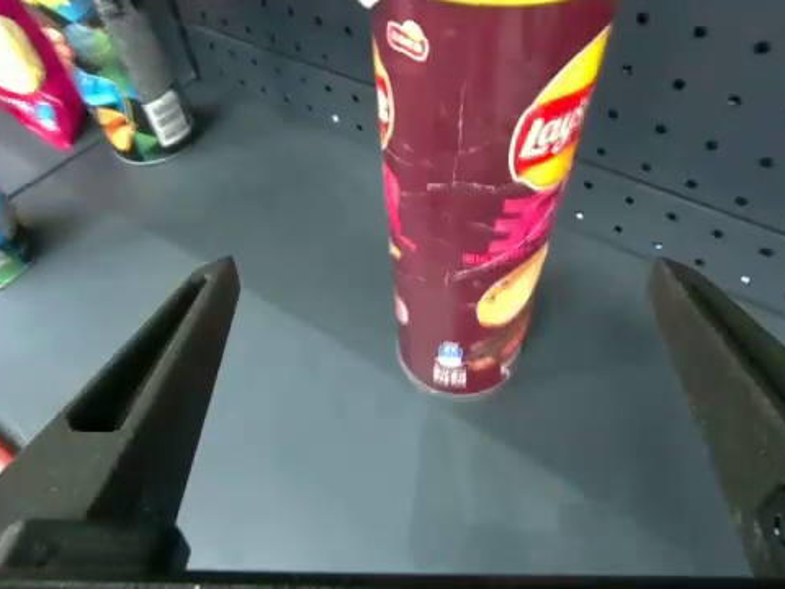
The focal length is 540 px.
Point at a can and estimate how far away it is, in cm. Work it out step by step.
Pixel: (108, 49)
Edge pixels: (79, 91), (157, 43)
Size in the image = √((157 − 79)² + (91 − 43)²) = 92 px
Physical size ≈ 6.2 cm
Depth = focal length × physical size ÷ size in the image = 540 × 6.2 ÷ 92 = 36.4 cm
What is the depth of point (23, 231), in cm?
34.3
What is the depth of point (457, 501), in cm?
25.1
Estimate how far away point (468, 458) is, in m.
0.264
